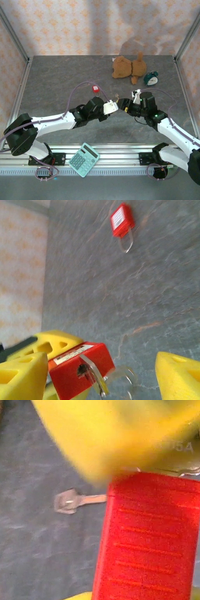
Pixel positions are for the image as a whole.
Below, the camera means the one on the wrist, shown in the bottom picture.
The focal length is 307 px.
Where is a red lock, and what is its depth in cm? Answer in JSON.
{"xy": [148, 554], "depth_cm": 6.2}
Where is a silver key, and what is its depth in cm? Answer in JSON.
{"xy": [187, 449], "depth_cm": 8.5}
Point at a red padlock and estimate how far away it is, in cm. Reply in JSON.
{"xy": [145, 570], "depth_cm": 6.1}
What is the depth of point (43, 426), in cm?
34.9
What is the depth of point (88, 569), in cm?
25.0
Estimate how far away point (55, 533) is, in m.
0.28
